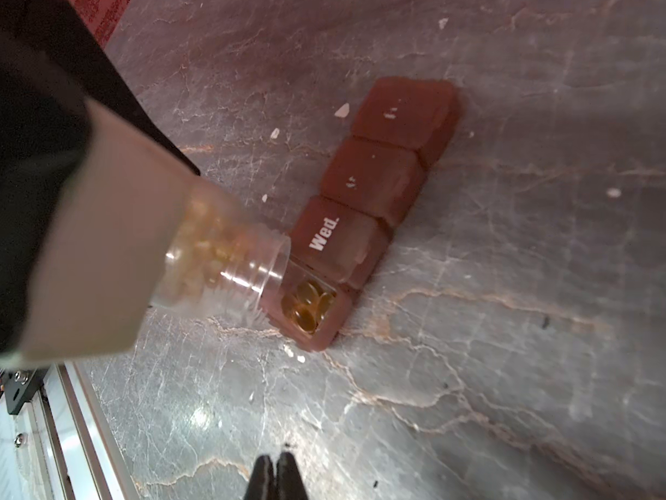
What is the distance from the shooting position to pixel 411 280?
6.23 inches

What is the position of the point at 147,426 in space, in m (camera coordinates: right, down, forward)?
(-0.112, 0.099, 0.202)

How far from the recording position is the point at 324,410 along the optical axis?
15.5 cm

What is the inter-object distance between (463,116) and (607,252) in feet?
0.25

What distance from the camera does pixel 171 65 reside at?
362 mm

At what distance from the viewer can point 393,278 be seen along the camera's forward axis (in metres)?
0.16

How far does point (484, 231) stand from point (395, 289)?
0.04 metres

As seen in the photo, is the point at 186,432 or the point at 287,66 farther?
the point at 287,66

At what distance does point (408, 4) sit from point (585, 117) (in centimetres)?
11.6

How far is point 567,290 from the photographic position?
133mm

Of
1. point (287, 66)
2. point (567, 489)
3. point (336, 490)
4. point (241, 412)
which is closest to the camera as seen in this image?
point (567, 489)

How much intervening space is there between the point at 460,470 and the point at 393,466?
0.074 ft

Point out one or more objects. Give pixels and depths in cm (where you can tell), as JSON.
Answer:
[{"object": "clear bottle", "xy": [228, 259]}, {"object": "long brown box", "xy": [369, 181], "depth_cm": 15.8}]

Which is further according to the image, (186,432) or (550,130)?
(186,432)

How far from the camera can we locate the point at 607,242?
0.436ft

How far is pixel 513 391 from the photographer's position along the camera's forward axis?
12.9 centimetres

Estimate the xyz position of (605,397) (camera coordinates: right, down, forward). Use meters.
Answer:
(0.076, 0.040, 0.119)

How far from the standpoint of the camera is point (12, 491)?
0.24 meters
